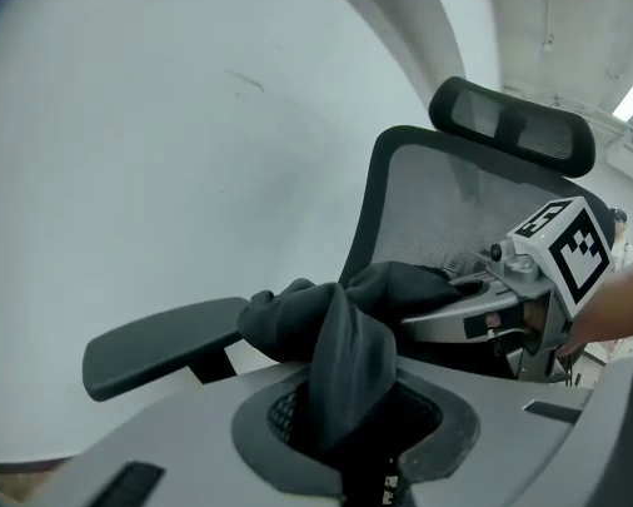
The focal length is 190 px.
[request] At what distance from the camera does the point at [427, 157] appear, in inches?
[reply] 12.1 in
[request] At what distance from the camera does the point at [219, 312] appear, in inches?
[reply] 10.4 in
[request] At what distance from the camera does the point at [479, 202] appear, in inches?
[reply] 10.0 in
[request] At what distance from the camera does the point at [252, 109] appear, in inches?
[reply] 11.0 in
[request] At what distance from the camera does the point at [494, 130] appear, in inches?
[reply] 9.4 in
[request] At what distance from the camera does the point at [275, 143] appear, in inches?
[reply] 13.2 in
